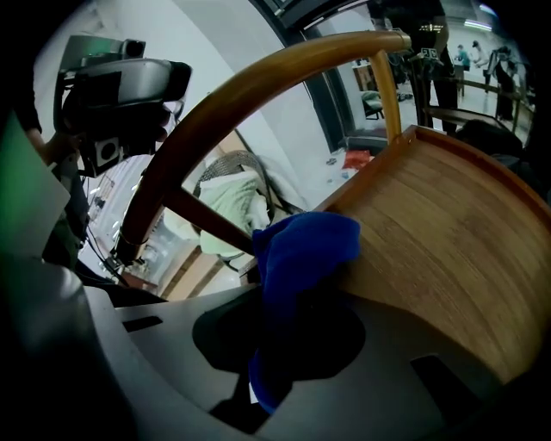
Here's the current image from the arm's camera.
Roughly how much farther back than the spot at (x=361, y=221) is the spot at (x=225, y=212)?
A) 41 cm
B) 21 cm
A

Check which of the spot at (x=203, y=216) and the spot at (x=246, y=163) is farther from the camera.
A) the spot at (x=246, y=163)
B) the spot at (x=203, y=216)
A

Which sits further from the lens, the spot at (x=267, y=128) or the spot at (x=356, y=288)?
A) the spot at (x=356, y=288)
B) the spot at (x=267, y=128)
B

Of the spot at (x=254, y=218) and the cloth seen at (x=303, y=250), which is a longer way from the camera?
A) the spot at (x=254, y=218)
B) the cloth seen at (x=303, y=250)
A

